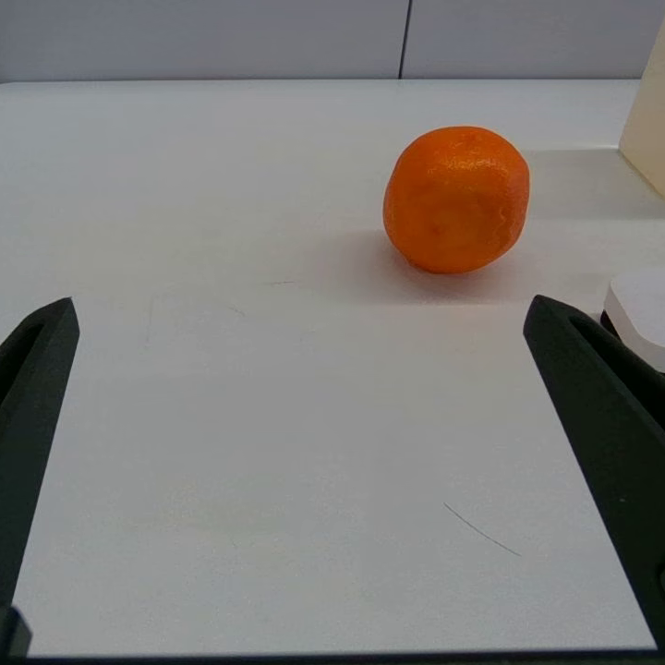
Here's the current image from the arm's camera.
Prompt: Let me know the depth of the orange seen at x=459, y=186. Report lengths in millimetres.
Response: I'd estimate 288 millimetres.

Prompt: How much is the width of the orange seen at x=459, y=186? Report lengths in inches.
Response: It measures about 2.8 inches.

